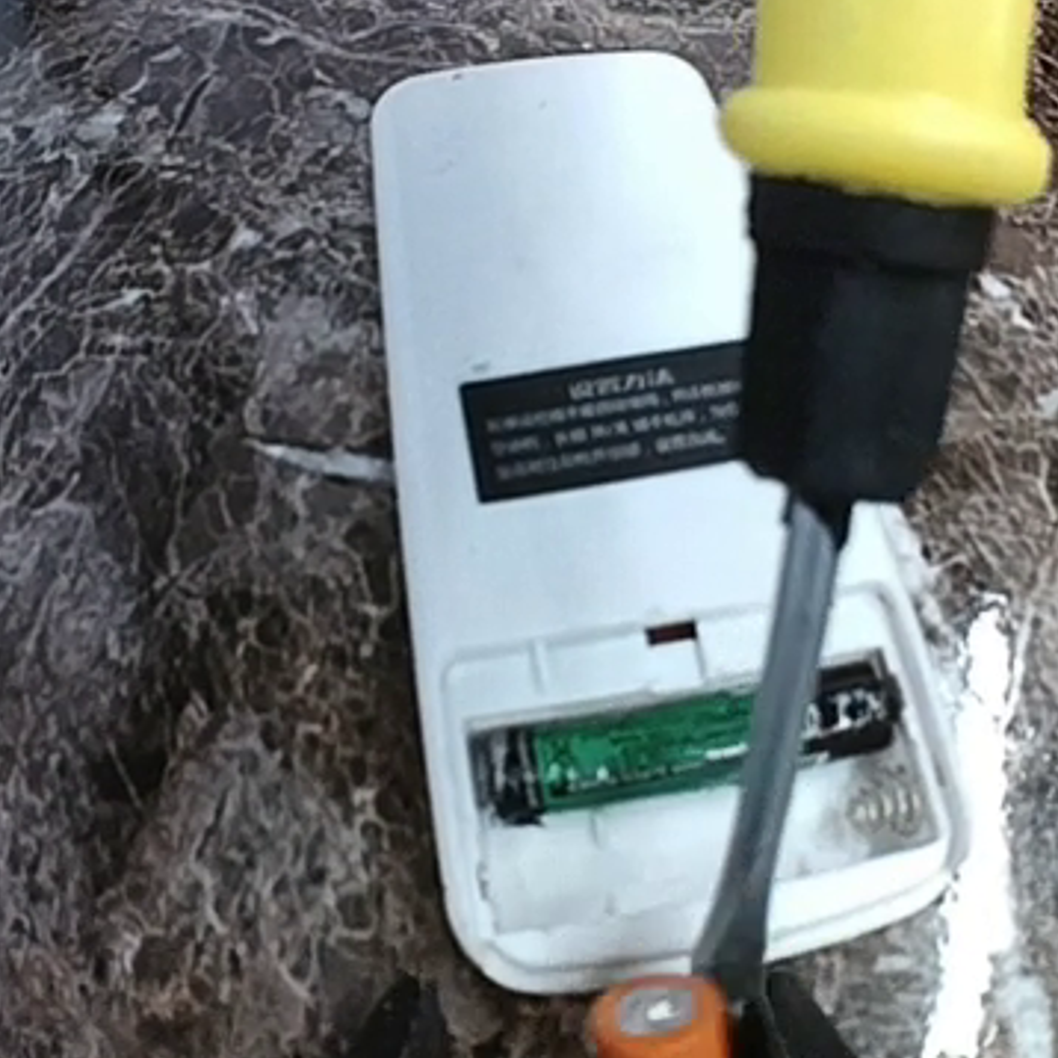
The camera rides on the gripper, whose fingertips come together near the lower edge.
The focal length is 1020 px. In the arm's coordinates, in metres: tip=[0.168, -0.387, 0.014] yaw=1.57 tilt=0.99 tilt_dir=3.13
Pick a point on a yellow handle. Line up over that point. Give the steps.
Yellow handle: pixel (896, 10)
Spot straight below the gripper: (596, 1016)
Gap right in the picture ≈ 0.013 m
Gap up in the picture ≈ 0.038 m
Picture right, in the arm's axes = (cos(yaw), sin(yaw)) = (cos(1.57), sin(1.57)) = (0.001, 1.000)
Picture up, in the arm's axes = (-sin(yaw), cos(yaw)) = (-1.000, 0.001)
Move = gap right × picture right + gap up × picture up = 0.013 × (0.001, 1.000) + 0.038 × (-1.000, 0.001) = (-0.038, 0.013) m
Goal = tip + move = (0.168, -0.387) + (-0.038, 0.013) = (0.130, -0.374) m
Length of the move = √((-0.038)² + 0.013²) = 0.040 m
Lined up to begin with (within 0.02 m)? 0.040 ≥ 0.02, so no
